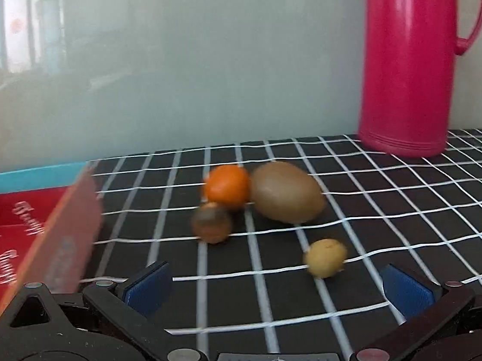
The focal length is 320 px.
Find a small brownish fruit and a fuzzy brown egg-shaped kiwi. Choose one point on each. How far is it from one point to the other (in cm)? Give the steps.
Small brownish fruit: pixel (210, 222), depth ≈ 24.0 cm
Fuzzy brown egg-shaped kiwi: pixel (284, 193), depth ≈ 24.8 cm
Difference in the image plane ≈ 6.0 cm
Depth difference = 24.8 − 24.0 = 0.8 cm
Straight-line distance = √(difference in the image plane² + depth difference²) = √(6.0² + 0.8²) = 6.1 cm
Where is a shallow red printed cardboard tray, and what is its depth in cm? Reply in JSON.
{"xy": [4, 230], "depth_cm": 23.7}
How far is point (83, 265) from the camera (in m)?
0.208
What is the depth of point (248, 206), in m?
0.293
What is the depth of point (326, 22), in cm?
41.8
